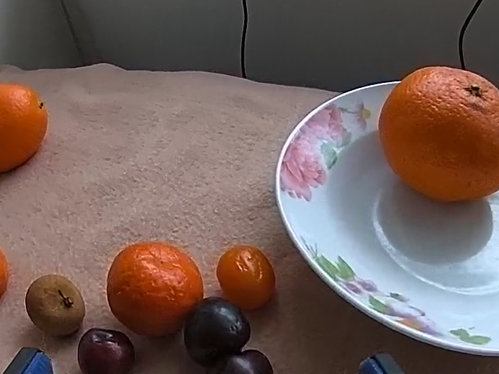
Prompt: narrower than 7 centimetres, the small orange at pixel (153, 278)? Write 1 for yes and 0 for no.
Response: 1

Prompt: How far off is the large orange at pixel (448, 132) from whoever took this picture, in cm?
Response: About 16.9 centimetres

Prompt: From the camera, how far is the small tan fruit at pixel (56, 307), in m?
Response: About 0.187 metres

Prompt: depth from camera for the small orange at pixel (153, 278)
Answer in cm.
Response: About 17.2 centimetres

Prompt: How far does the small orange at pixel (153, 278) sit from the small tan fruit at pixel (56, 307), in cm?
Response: About 5.0 centimetres

